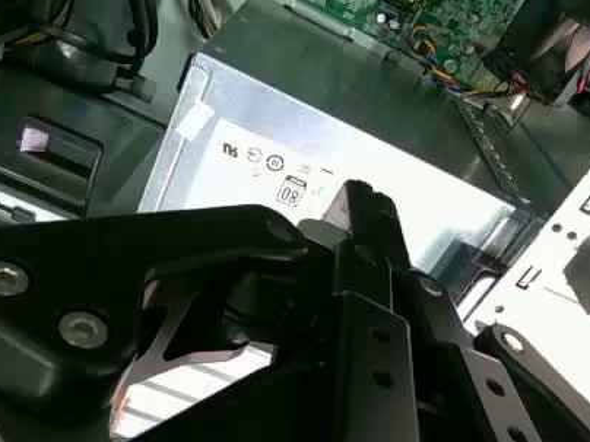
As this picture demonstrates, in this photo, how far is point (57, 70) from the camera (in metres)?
0.359

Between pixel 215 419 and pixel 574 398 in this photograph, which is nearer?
pixel 215 419

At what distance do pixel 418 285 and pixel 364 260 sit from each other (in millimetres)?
13

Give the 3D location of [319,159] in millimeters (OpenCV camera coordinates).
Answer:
(9, -23, 216)

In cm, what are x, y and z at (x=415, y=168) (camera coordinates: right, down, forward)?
(4.5, -1.9, 21.5)

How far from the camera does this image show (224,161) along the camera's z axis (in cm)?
21.9

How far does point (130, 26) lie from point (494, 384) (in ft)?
1.041

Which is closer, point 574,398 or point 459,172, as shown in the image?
point 574,398

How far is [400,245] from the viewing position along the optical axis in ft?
0.451

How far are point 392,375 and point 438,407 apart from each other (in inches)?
0.60

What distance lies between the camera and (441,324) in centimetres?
11.0

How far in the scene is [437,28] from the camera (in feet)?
1.064

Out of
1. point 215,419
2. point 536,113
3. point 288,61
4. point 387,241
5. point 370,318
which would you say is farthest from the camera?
point 536,113

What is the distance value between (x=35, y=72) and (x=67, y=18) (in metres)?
0.042

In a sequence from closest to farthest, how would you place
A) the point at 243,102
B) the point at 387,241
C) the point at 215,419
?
the point at 215,419 < the point at 387,241 < the point at 243,102

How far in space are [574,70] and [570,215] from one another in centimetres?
5.0

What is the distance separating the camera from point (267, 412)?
78mm

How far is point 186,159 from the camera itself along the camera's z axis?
0.220m

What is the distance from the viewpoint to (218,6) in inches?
13.23

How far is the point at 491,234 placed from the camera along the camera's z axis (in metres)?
0.224

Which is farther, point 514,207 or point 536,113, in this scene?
point 536,113

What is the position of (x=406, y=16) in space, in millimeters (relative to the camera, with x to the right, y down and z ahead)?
(62, -113, 322)

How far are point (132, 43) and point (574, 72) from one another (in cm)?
25.2
